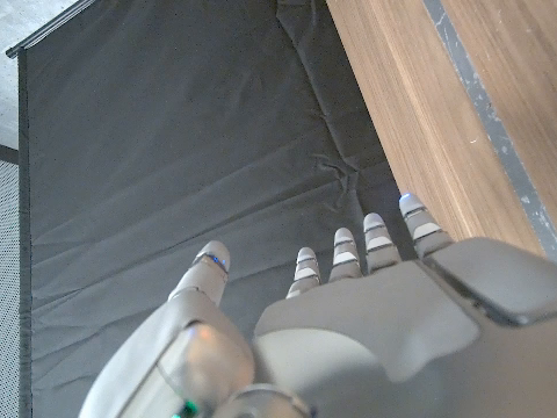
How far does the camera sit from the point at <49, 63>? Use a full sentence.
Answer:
The point at <49, 63> is at a depth of 28.7 in.
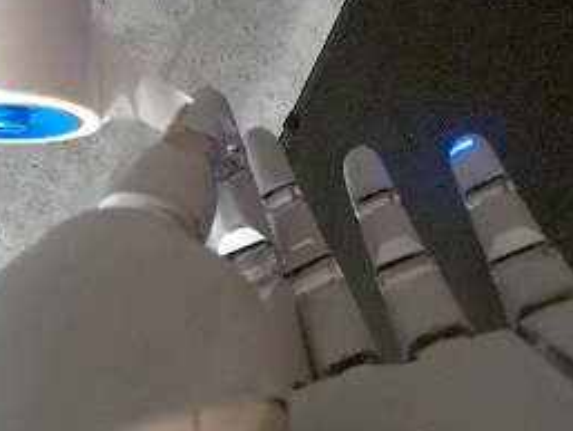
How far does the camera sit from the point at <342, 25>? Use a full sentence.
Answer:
The point at <342, 25> is at a depth of 29.5 in.
